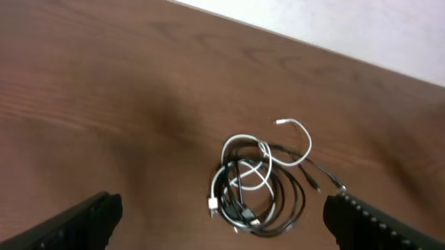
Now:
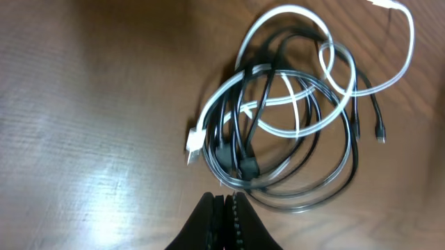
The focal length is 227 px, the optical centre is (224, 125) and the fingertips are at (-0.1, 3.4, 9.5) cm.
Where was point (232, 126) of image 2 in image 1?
[229, 194]
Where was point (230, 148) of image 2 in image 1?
[233, 207]
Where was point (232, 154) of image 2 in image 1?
[235, 210]
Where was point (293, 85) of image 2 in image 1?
[250, 164]
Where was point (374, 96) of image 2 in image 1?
[312, 162]
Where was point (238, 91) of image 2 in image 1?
[225, 176]
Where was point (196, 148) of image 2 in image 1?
[214, 207]
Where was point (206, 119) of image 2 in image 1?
[214, 190]
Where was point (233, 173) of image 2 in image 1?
[241, 222]
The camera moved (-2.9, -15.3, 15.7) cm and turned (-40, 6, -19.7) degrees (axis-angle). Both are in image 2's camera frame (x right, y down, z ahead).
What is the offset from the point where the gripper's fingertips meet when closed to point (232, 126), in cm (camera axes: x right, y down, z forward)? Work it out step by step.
In image 1: (229, 194)
Lens distortion: small
Without the rotation = (229, 194) rotated by (40, -6, 19.7) degrees = (209, 24)
Shift in y = 24 - 126 = -102 px
Pixels from centre = 24 - 125 = -101 px
Depth = (focal length · move down - pixels from centre · move ahead) / shift = (227 · (-15.3) - (-101) · 15.7) / (-102) = (-3473.1 - (-1585.7)) / (-102) = -1887.4 / (-102) = 18.5 cm
Right of the camera = (x - centre x) · depth / focal length = (232 - 224) · 18.5 / 227 = 0.7 cm
Down from the camera = (y - centre y) · depth / focal length = (126 - 125) · 18.5 / 227 = 0.1 cm
Offset = (right, down, depth) - fingertips = (0.7, 0.1, 18.5) - (-0.1, 3.4, 9.5) = (0.8, -3.3, 9.0) cm
If I closed now, would that point be between the fingertips? no
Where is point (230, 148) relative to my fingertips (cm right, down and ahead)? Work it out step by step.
In image 1: (233, 207)
Lens distortion: small
Without the rotation = (233, 207) rotated by (40, -6, 19.7) degrees = (209, 39)
Shift in y = 39 - 148 = -109 px
Pixels from centre = 39 - 125 = -86 px
Depth = (focal length · move down - pixels from centre · move ahead) / shift = (227 · (-15.3) - (-86) · 15.7) / (-109) = (-3473.1 - (-1350.2)) / (-109) = -2122.9 / (-109) = 19.5 cm
Right of the camera = (x - centre x) · depth / focal length = (230 - 224) · 19.5 / 227 = 0.5 cm
Down from the camera = (y - centre y) · depth / focal length = (148 - 125) · 19.5 / 227 = 2.0 cm
Offset = (right, down, depth) - fingertips = (0.5, 2.0, 19.5) - (-0.1, 3.4, 9.5) = (0.6, -1.4, 10.0) cm
If I closed now, would that point be between the fingertips? no
